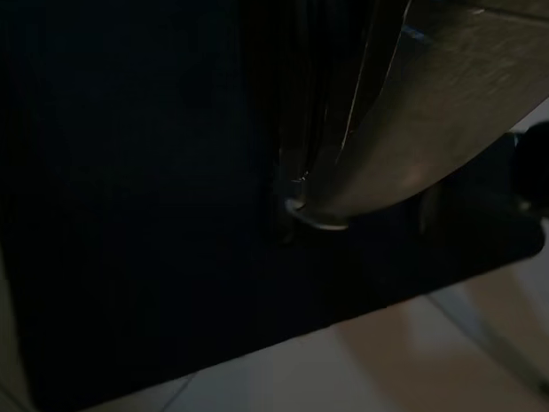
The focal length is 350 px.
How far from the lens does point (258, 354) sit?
1.983 feet

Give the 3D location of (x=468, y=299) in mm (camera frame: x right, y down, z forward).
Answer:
(355, 171, 631)

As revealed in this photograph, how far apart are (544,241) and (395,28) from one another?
78.3 centimetres

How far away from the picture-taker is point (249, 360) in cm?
60.2

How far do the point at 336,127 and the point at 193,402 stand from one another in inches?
24.90

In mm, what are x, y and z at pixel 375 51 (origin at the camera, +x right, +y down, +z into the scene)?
(19, -29, 65)

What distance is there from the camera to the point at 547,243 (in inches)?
25.94

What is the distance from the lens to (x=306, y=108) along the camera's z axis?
0.246ft

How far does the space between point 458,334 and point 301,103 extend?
69.1 centimetres

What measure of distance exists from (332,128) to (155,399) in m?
0.646

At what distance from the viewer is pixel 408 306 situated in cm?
62.9

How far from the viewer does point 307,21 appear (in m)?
0.063

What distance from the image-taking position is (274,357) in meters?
0.604

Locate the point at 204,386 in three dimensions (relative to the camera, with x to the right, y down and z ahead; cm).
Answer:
(-12.0, 30.9, 58.8)

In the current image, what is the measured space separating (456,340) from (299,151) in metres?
0.678

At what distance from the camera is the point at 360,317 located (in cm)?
62.5

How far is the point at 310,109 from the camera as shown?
0.075m

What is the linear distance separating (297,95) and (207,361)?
0.613 m
